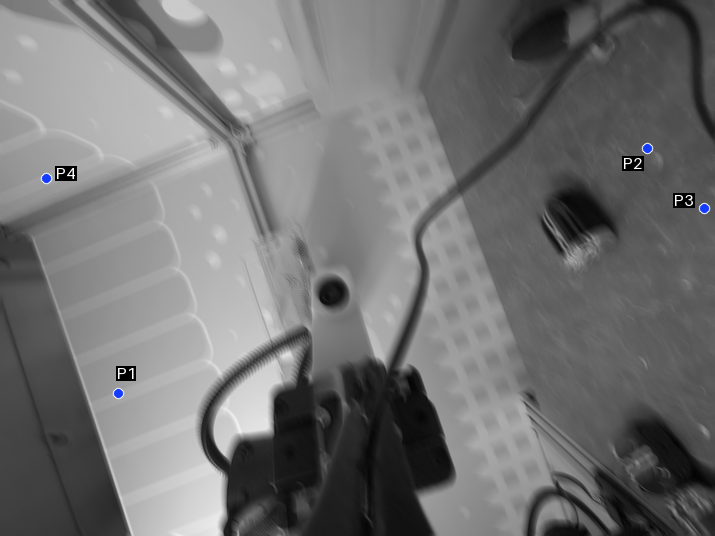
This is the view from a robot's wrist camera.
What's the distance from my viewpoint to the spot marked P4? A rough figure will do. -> 612 mm
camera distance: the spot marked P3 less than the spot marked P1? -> yes
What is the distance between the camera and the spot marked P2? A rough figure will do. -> 217 mm
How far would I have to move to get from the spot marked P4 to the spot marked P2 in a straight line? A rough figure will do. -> 928 mm
